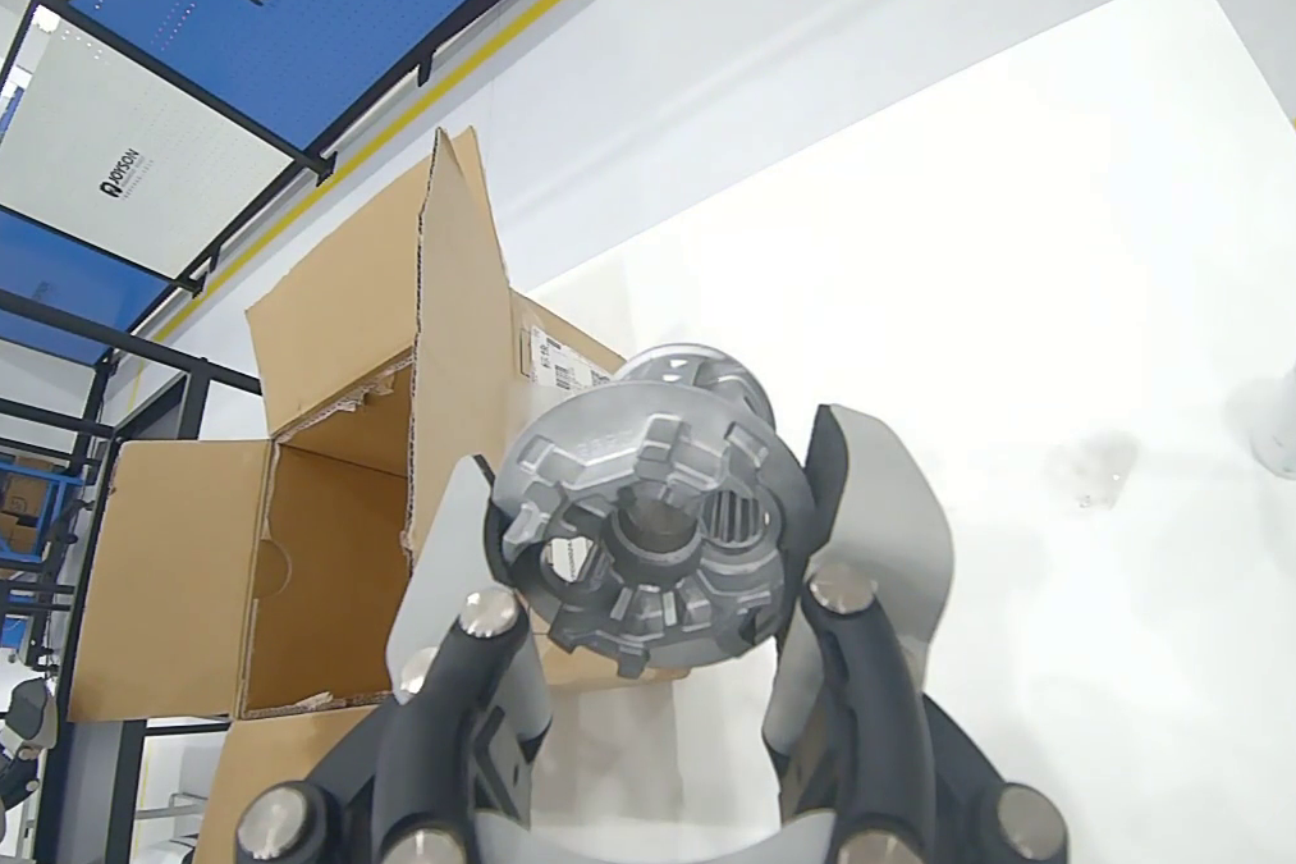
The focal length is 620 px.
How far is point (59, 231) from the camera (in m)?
2.779
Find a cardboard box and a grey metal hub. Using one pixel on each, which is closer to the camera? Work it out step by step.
Cardboard box: pixel (248, 571), depth ≈ 48.7 cm
Grey metal hub: pixel (669, 469), depth ≈ 10.3 cm
Compare the depths: 10.3 < 48.7
Answer: grey metal hub
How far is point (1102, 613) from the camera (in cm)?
30.6
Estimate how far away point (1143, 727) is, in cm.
28.5
